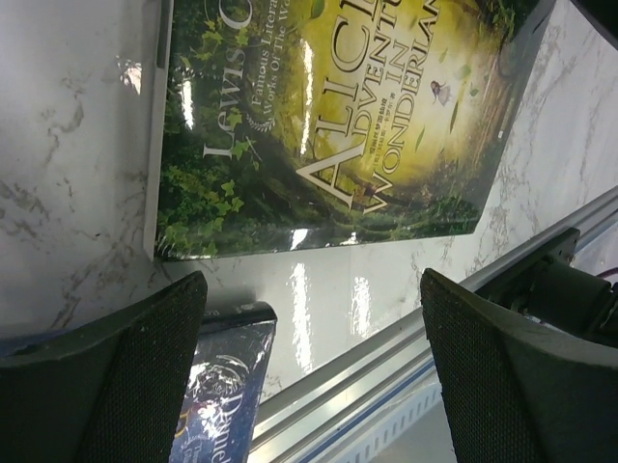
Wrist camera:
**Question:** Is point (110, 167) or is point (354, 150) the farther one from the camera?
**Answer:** Point (354, 150).

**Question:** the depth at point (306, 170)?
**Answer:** It's roughly 15.1 cm from the lens.

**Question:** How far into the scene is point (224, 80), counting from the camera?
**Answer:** The depth is 11.9 cm.

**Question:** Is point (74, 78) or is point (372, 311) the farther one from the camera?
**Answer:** I'd go with point (372, 311).

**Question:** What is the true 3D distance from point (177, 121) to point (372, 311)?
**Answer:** approx 17.3 cm

